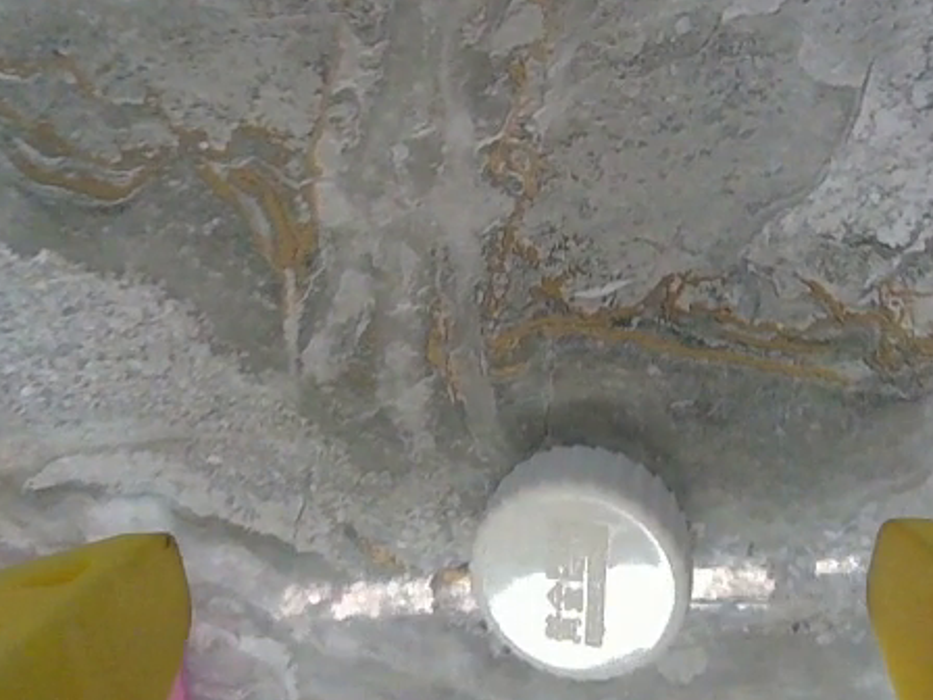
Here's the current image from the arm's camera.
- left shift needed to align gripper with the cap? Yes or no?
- no
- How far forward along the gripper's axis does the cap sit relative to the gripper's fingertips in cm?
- about 4.0 cm
